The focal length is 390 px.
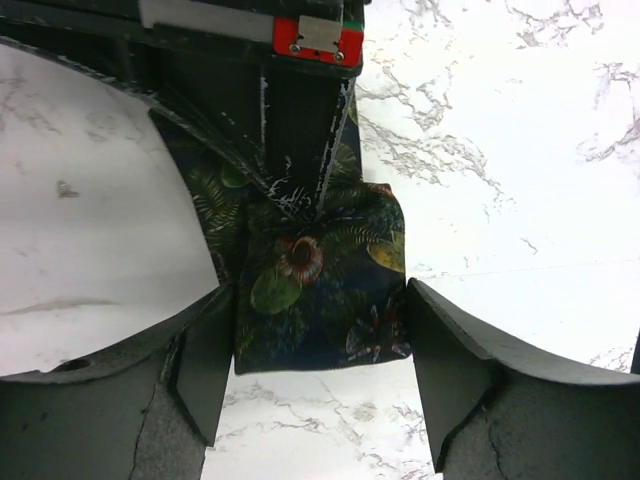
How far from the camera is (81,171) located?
16.7cm

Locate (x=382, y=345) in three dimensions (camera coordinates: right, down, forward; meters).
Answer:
(0.021, 0.039, 0.148)

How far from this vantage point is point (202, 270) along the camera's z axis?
0.186 metres

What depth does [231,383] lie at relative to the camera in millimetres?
205

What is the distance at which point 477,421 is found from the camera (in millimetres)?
83

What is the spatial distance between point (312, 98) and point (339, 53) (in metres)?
0.031

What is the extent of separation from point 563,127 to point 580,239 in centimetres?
6.2

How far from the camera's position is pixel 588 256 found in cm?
21.3

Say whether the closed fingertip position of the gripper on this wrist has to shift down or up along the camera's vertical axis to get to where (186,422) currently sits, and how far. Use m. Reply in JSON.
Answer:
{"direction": "down", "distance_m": 0.025}

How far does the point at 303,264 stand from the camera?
14.8 centimetres

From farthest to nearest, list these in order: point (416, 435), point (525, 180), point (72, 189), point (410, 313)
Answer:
point (416, 435), point (525, 180), point (72, 189), point (410, 313)

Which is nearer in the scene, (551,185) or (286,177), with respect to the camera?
(286,177)

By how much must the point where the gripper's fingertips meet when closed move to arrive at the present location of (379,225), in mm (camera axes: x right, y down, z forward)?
(22, -25, 4)

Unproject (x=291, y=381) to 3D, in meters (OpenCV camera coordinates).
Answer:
(-0.018, 0.075, 0.209)

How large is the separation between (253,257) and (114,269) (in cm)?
7.4

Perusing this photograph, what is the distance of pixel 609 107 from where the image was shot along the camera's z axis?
19.1 cm

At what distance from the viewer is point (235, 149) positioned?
5.49 inches

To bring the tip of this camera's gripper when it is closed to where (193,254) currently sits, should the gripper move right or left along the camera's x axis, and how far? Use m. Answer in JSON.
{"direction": "left", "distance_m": 0.060}

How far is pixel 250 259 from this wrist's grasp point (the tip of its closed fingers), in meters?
0.031

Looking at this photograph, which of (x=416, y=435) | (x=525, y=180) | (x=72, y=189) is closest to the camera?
(x=72, y=189)

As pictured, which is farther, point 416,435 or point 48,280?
point 416,435

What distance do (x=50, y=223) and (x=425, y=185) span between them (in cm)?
17.1

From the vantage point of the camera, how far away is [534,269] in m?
0.211

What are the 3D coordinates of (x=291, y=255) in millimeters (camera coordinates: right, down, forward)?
(-13, 5, 150)

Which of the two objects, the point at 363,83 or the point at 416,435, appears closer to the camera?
the point at 363,83

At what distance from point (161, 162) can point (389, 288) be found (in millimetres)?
111

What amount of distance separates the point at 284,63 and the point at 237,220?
93 mm
